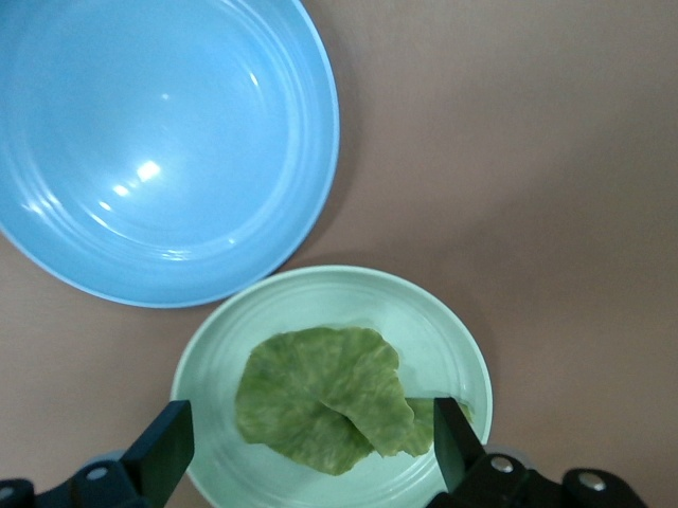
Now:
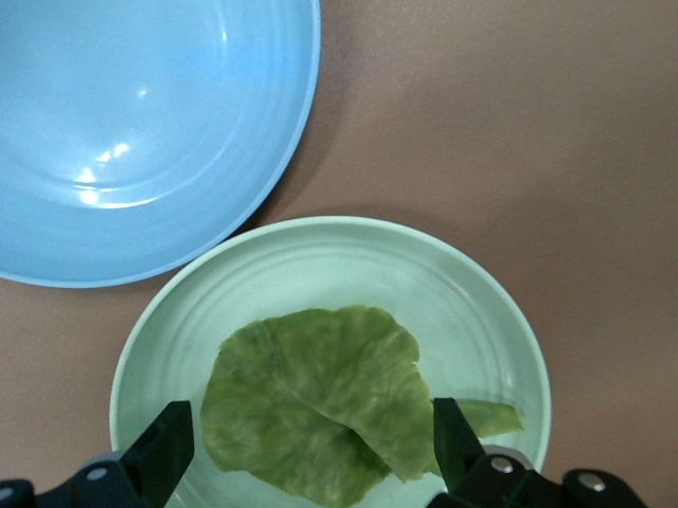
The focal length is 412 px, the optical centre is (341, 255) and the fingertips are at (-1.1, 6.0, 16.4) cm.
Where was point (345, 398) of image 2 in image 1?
[343, 393]
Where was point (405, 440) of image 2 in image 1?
[385, 426]
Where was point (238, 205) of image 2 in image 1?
[273, 252]
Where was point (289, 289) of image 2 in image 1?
[305, 311]
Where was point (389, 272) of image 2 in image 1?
[379, 302]
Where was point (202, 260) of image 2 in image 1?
[243, 294]
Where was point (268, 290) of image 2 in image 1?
[289, 311]
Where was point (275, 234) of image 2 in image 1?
[297, 276]
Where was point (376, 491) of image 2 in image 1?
[362, 463]
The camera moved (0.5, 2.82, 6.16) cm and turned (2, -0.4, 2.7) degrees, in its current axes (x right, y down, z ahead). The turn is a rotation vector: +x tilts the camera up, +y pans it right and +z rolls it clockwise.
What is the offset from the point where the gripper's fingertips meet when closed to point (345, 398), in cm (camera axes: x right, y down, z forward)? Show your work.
Same point in image 1: (343, 393)
Lens distortion: small
With the camera's turn undone = (343, 393) rotated by (-2, 0.4, -2.7) degrees = (353, 409)
Disparity in y = 409 − 398 = 11 px
Pixels from centre = 409 − 255 = 154 px
Depth = (focal length × move down − pixels from centre × move ahead) / disparity = (412 × 2.82 − 154 × 6.16) / 11 = (1161.84 − 948.64) / 11 = 213.2 / 11 = 19.4 cm
Right of the camera = (x − centre x) × depth / focal length = (345 − 341) × 19.4 / 412 = 0.2 cm
Down from the camera = (y − centre y) × depth / focal length = (398 − 255) × 19.4 / 412 = 6.7 cm
From the fingertips = (right, down, depth) − fingertips = (0.2, 6.7, 19.4) − (-1.1, 6.0, 16.4) = (1.3, 0.7, 3.0) cm
If I closed now, would that point be between the fingertips? no
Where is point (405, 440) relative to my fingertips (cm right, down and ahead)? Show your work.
Same point in image 1: (385, 426)
Lens distortion: small
With the camera's turn undone = (385, 426) rotated by (-2, 0.4, -2.7) degrees = (397, 441)
Disparity in x = 397 − 405 = -8 px, too small to triangulate
Estimated depth ≈ 18.3 cm
Right of the camera = (x − centre x) × depth / focal length = (405 − 341) × 18.3 / 412 = 2.8 cm
Down from the camera = (y − centre y) × depth / focal length = (440 − 255) × 18.3 / 412 = 8.2 cm
From the fingertips = (right, down, depth) − fingertips = (2.8, 8.2, 18.3) − (-1.1, 6.0, 16.4) = (3.9, 2.2, 1.9) cm
If I closed now, would that point be between the fingertips? no
